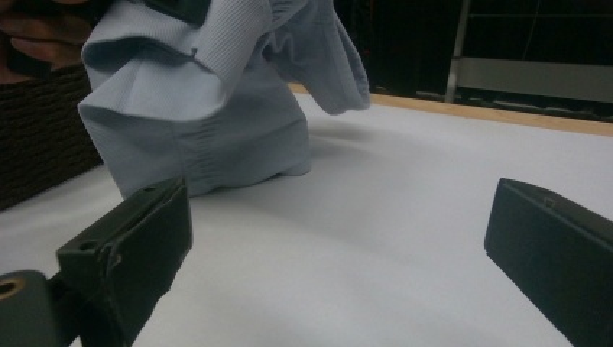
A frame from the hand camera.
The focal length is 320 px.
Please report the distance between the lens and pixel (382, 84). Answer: 1.93 m
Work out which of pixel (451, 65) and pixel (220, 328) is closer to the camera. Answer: pixel (220, 328)
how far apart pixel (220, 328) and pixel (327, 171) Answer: 0.19 m
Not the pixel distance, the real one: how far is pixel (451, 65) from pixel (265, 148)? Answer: 1.58 m
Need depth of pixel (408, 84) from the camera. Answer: 1.82 m
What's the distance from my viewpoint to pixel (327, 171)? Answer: 0.33 m
